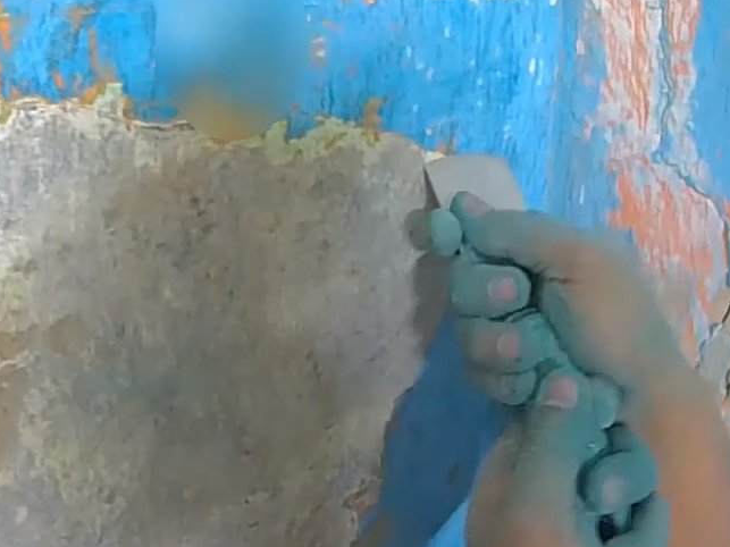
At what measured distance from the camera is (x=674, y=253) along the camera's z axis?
0.315 m

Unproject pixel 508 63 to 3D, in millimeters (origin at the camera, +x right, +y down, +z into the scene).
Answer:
(67, -99, 312)

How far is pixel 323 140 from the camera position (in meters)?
0.253

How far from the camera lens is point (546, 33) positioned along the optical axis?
323 millimetres

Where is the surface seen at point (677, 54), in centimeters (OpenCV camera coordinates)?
(14.0, -10.3, 28.2)

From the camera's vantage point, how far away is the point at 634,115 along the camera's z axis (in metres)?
0.311

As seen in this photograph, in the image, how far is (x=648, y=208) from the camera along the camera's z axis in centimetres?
32.0

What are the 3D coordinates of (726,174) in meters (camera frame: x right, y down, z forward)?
(0.161, -0.050, 0.282)

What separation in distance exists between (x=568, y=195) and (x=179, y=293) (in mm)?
213

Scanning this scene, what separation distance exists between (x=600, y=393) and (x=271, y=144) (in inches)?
5.75

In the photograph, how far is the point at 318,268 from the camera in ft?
0.890

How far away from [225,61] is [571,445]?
0.555ft

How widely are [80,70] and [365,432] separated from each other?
0.211m

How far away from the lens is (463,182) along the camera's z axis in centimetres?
29.9

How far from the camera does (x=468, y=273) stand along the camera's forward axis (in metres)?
0.262

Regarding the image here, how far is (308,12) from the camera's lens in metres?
0.230
